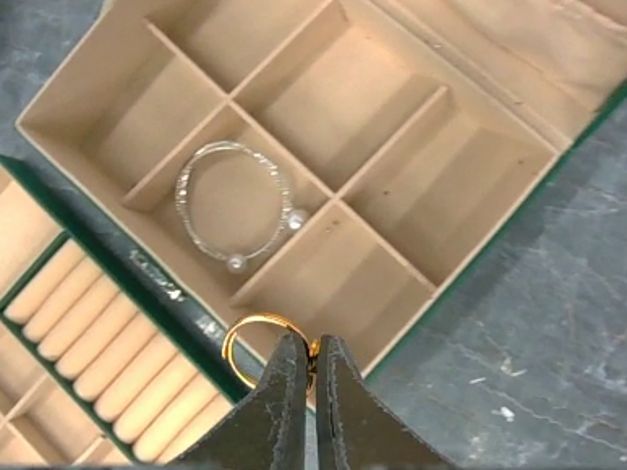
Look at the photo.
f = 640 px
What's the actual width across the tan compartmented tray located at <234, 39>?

23.0 centimetres, roughly.

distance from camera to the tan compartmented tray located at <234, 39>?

37.3 centimetres.

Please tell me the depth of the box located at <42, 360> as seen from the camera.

36.8 centimetres.

